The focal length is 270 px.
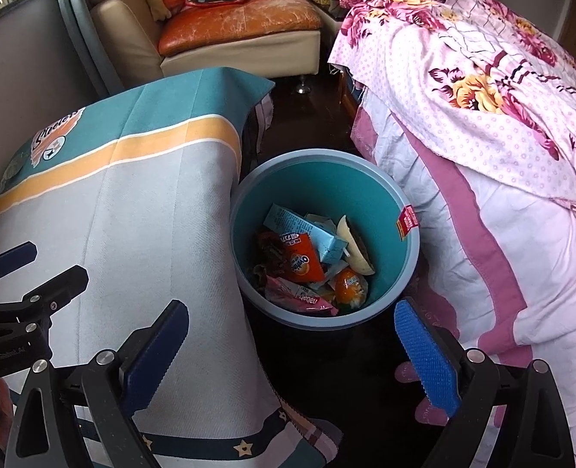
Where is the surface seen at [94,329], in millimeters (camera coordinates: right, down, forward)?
(-192, 95, 199)

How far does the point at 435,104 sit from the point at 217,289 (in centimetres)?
34.7

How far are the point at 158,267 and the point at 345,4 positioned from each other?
2.597 feet

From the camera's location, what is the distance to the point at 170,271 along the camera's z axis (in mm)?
226

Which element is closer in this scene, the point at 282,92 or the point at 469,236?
the point at 469,236

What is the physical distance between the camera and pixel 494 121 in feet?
0.705

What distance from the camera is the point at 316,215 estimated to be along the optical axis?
463 mm

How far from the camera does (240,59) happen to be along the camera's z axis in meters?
0.855

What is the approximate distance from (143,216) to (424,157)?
1.346 feet

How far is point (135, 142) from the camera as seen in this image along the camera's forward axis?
0.313 meters

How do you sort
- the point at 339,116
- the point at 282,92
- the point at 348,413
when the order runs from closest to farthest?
the point at 348,413, the point at 339,116, the point at 282,92

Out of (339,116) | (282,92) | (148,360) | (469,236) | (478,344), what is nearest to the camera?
(148,360)

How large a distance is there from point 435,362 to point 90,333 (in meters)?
0.283

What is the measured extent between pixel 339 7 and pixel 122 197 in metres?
1.485

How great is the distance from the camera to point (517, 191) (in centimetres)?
20.9

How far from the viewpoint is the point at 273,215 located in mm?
402

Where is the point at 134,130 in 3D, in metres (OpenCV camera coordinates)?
(-0.229, -0.153, 0.326)

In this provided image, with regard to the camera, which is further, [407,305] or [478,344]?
[478,344]

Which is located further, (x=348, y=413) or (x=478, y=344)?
(x=348, y=413)

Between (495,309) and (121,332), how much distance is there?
1.420 ft

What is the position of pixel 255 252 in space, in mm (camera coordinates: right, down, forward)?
(-50, 29, 412)

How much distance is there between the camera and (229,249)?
0.249 meters

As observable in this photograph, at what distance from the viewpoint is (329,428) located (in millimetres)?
286
